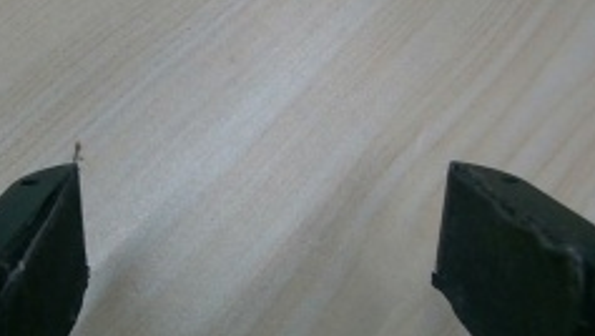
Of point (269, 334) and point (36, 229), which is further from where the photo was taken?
point (269, 334)

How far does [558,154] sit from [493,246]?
7.1cm

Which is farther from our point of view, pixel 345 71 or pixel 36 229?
pixel 345 71

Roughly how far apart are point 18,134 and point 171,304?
5.6 cm

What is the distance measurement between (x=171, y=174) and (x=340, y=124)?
0.044 m

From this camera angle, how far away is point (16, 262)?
0.066 meters

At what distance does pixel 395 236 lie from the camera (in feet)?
0.424

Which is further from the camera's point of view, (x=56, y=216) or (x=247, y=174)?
(x=247, y=174)

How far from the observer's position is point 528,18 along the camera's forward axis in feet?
0.526

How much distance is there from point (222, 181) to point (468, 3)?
0.088 metres

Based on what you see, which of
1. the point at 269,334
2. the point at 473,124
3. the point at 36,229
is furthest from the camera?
the point at 473,124

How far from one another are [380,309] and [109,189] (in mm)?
67

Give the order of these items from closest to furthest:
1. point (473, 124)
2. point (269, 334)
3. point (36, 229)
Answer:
point (36, 229)
point (269, 334)
point (473, 124)

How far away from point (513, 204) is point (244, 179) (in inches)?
2.51

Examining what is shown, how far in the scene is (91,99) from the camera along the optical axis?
131 millimetres

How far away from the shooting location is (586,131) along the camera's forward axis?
148mm

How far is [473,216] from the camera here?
3.51 inches

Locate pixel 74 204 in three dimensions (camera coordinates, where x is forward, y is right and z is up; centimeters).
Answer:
(8.9, -3.8, -0.6)

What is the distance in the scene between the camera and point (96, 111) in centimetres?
13.0

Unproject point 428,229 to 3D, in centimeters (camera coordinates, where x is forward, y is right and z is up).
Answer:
(13.1, 2.9, -1.4)

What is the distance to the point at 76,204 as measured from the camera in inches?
3.53

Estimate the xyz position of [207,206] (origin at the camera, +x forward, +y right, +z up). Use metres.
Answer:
(0.125, -0.021, -0.009)

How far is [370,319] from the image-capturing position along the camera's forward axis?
121 millimetres
